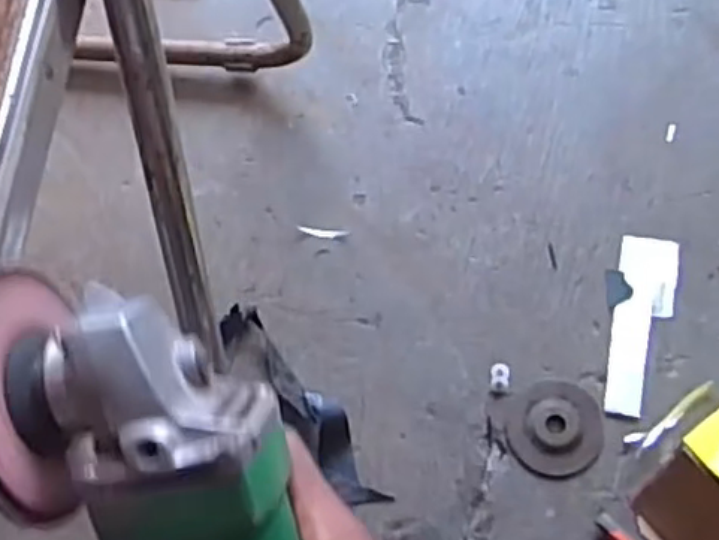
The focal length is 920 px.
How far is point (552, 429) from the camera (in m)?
0.721
